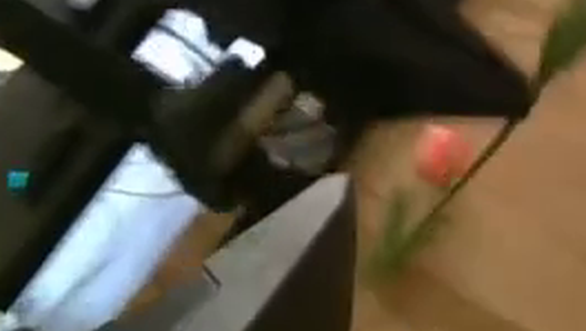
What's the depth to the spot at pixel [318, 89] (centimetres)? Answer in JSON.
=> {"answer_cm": 28.4}
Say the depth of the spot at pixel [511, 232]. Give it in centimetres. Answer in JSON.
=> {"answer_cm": 54.5}
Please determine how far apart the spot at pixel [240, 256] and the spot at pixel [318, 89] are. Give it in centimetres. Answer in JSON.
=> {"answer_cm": 20.8}
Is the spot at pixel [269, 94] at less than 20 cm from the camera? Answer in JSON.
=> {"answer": false}
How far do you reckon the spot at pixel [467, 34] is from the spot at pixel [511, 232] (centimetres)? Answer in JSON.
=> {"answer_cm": 31.6}
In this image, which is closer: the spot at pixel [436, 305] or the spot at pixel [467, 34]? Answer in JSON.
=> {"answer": "spot at pixel [467, 34]"}
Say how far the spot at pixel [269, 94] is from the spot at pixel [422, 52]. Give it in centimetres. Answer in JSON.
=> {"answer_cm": 7.0}
